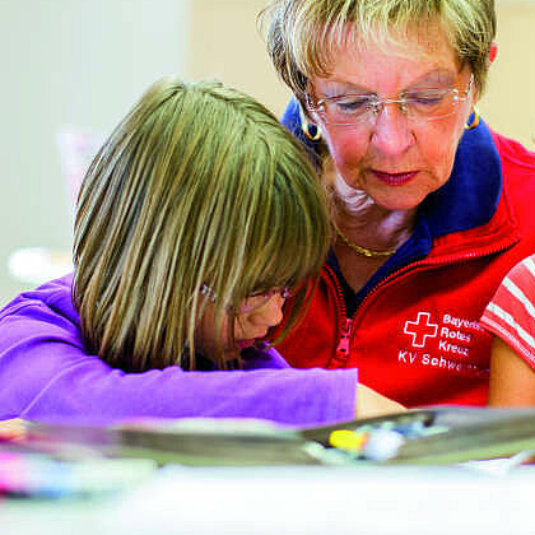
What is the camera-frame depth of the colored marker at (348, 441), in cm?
144.0
